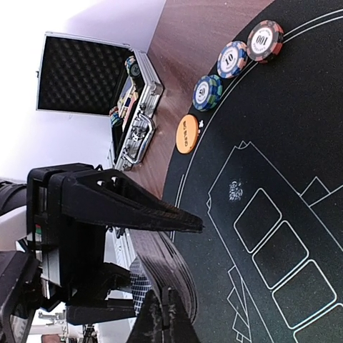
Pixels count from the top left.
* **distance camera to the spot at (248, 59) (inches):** 8.1
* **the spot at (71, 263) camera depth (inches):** 5.4
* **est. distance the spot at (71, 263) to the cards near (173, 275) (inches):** 2.8
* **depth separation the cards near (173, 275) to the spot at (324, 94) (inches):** 1.1
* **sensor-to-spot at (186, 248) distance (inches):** 10.7
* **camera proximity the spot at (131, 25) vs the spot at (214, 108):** spot at (214, 108)
